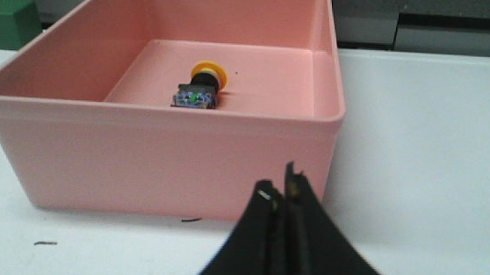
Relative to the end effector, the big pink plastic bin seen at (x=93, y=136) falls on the left.
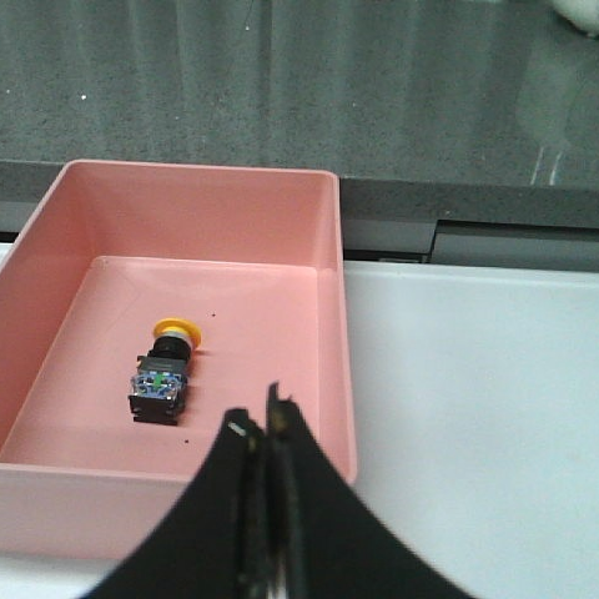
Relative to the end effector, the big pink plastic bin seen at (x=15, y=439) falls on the left.
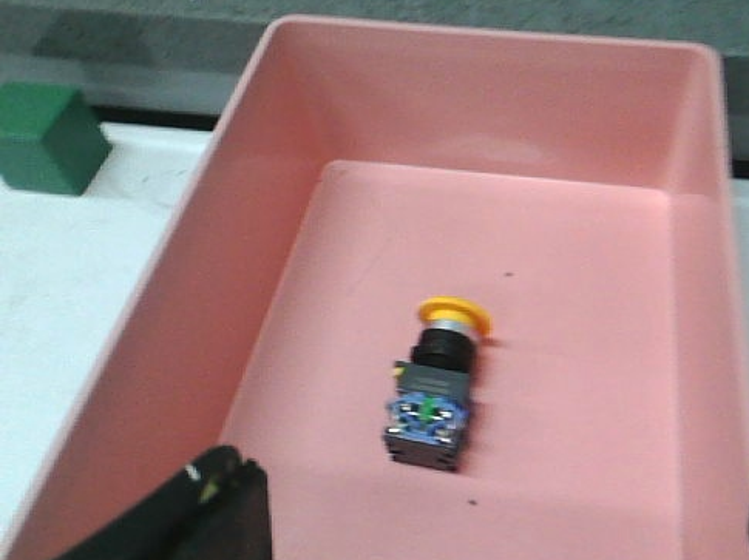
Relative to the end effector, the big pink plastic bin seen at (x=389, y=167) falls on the left.
